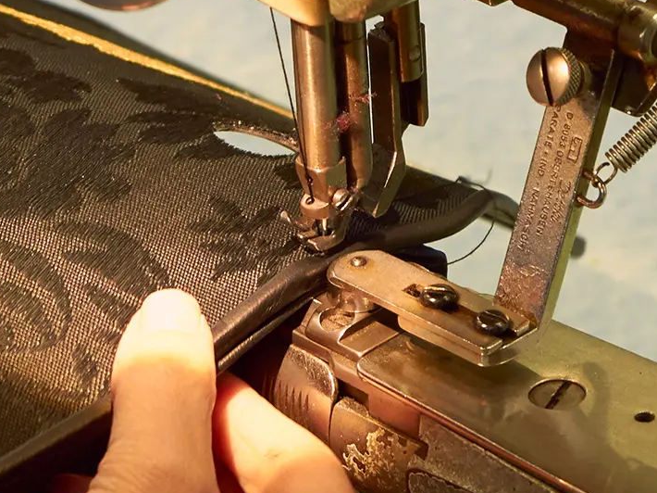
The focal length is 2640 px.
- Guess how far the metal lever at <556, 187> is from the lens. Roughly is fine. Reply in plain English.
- About 606 mm.
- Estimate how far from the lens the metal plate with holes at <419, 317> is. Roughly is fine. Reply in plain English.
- Its depth is about 615 mm.
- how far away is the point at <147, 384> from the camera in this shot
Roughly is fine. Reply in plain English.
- The camera is 597 mm from the point at <147, 384>.
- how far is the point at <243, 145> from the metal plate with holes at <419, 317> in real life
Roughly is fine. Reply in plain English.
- 94 mm or so.
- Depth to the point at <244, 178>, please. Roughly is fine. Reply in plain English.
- About 664 mm.
